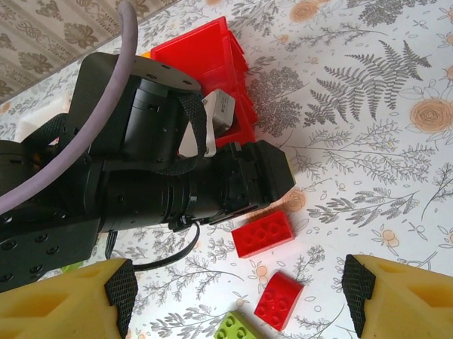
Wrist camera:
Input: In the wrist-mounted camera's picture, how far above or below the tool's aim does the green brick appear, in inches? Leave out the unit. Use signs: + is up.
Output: -8.5
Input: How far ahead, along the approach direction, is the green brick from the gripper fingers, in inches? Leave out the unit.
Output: 5.2
